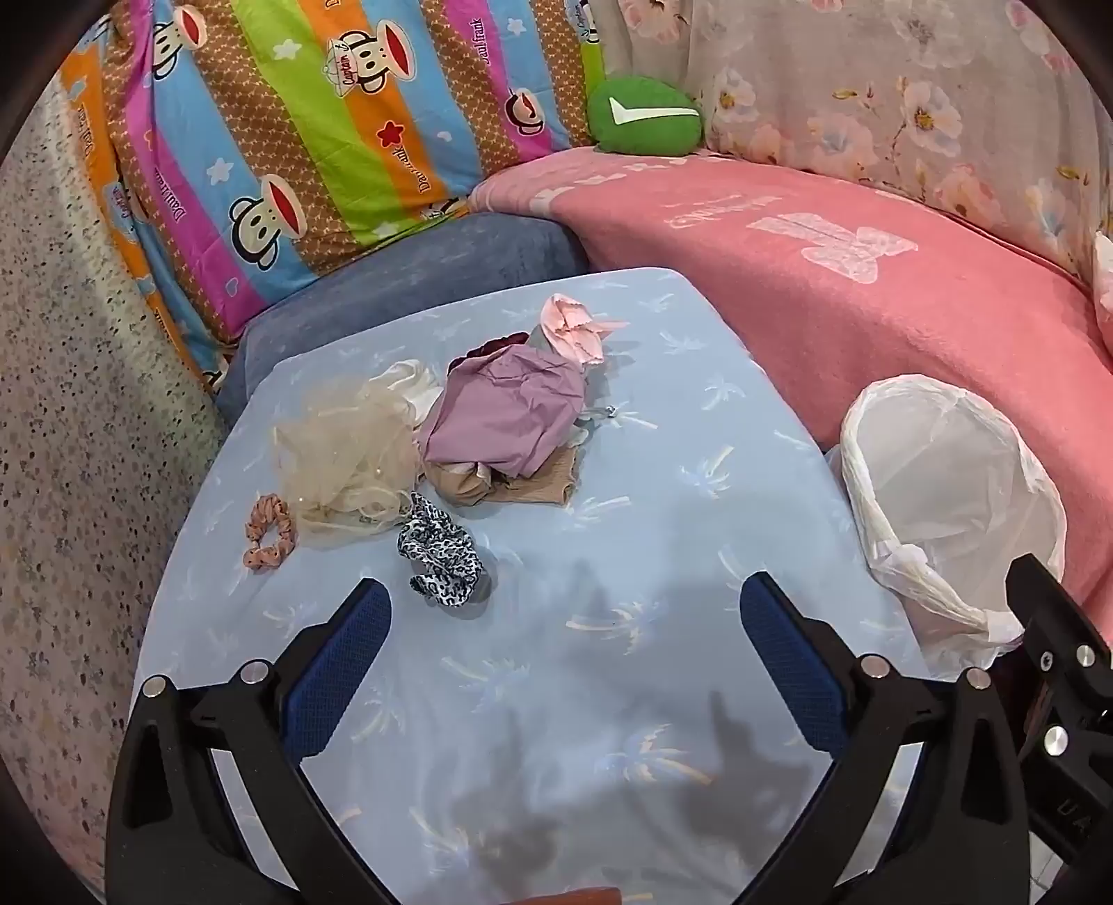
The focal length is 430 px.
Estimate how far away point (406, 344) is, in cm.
51.2
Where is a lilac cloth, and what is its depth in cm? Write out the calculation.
Location: (508, 406)
Endpoints: (441, 396), (573, 421)
Size in the image = sqrt((573 - 441)^2 + (421 - 396)^2) = 134 px
True size: about 9.4 cm
Depth = focal length * true size / size in the image = 430 * 9.4 / 134 = 30.2 cm
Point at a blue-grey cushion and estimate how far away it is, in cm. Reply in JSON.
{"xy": [477, 253], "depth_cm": 77.0}
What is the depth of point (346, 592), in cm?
27.3
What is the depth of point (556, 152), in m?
1.047
